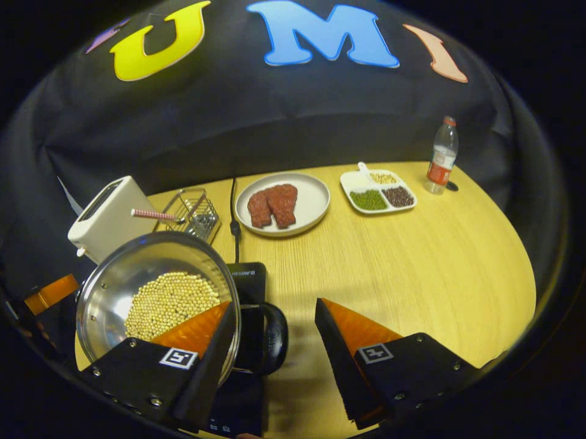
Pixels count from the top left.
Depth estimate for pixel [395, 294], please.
25 centimeters

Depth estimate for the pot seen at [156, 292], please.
20 centimeters

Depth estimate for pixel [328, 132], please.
46 centimeters

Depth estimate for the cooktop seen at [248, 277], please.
24 centimeters

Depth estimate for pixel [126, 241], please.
29 centimeters

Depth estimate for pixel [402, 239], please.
33 centimeters

